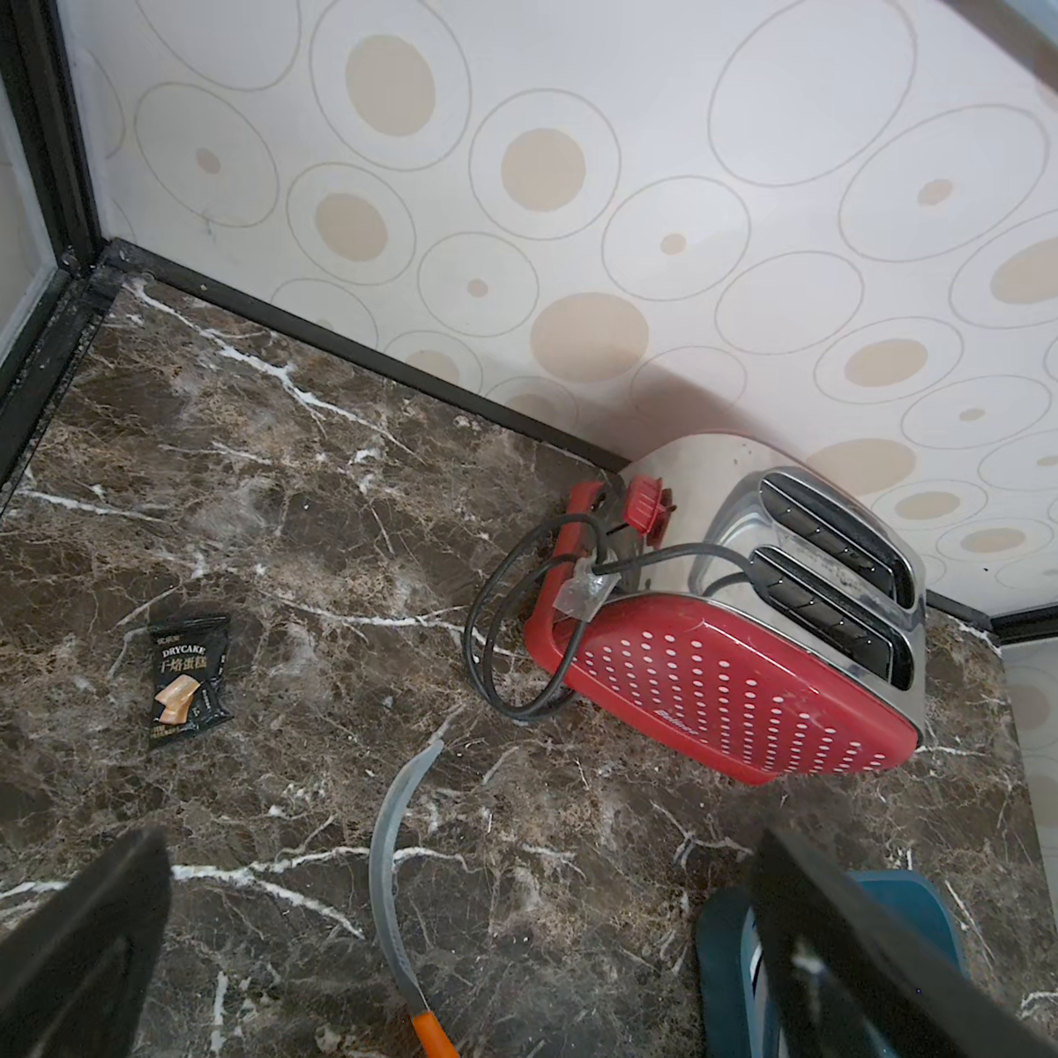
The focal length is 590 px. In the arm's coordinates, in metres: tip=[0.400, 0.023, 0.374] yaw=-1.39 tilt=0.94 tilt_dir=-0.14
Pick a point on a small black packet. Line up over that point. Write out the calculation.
Small black packet: at (188, 711)
Going straight down, the gripper lands at: (256, 814)
Error right in the image ≈ -0.052 m
Error up in the image ≈ 0.059 m
Image right, in the arm's axes = (cos(yaw), sin(yaw)) = (cos(-1.39), sin(-1.39)) = (0.180, -0.984)
Image up, in the arm's axes = (-sin(yaw), cos(yaw)) = (0.984, 0.180)
Move = error right * image right + error up * image up = -0.052 * (0.180, -0.984) + 0.059 * (0.984, 0.180) = (0.049, 0.062) m
Target = tip + move = (0.400, 0.023) + (0.049, 0.062) = (0.449, 0.085) m
Length of the move = sqrt(0.049^2 + 0.062^2) = 0.079 m
Lined up to begin with (within 0.02 m)? 0.079 >= 0.02, so no
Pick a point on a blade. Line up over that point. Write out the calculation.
Blade: at (382, 850)
Going straight down, the gripper lands at: (256, 814)
Error right in the image ≈ 0.088 m
Error up in the image ≈ -0.023 m
Image right, in the arm's axes = (cos(yaw), sin(yaw)) = (cos(-1.39), sin(-1.39)) = (0.180, -0.984)
Image up, in the arm's axes = (-sin(yaw), cos(yaw)) = (0.984, 0.180)
Move = error right * image right + error up * image up = 0.088 * (0.180, -0.984) + (-0.023) * (0.984, 0.180) = (-0.007, -0.091) m
Target = tip + move = (0.400, 0.023) + (-0.007, -0.091) = (0.393, -0.068) m
Length of the move = sqrt((-0.007)^2 + (-0.091)^2) = 0.091 m
Lined up to begin with (within 0.02 m)? 0.091 >= 0.02, so no
